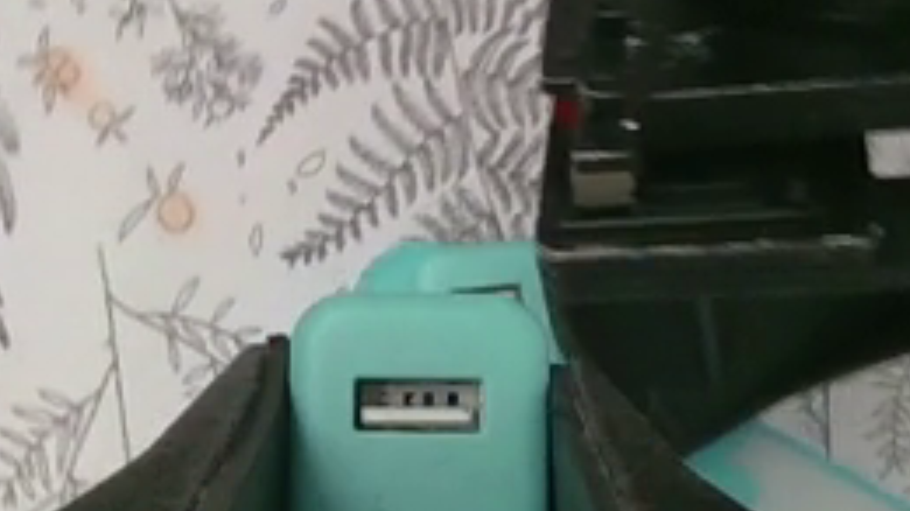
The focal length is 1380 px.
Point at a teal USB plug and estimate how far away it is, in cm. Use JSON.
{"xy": [418, 390], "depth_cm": 12.7}
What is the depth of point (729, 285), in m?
0.204
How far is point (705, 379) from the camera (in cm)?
24.4
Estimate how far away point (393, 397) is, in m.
0.126
